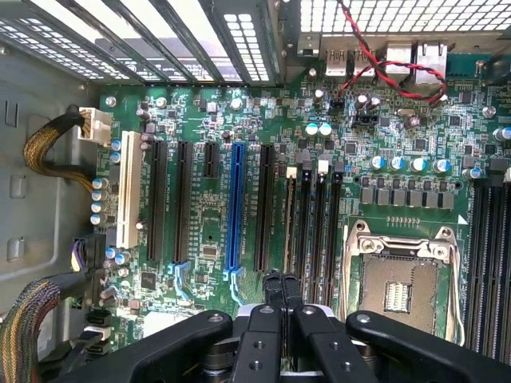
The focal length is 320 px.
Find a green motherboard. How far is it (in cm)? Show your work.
Position in the image: (396, 203)
Edges: (140, 210), (471, 198)
Apparent size = sqrt((471 - 140)**2 + (210 - 198)**2) = 331 px
True size ~ 23.7 cm
Depth = focal length * true size / apparent size = 320 * 23.7 / 331 = 22.9 cm
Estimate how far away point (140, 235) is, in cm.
24.4
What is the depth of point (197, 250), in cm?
23.8
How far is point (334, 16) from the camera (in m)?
0.169
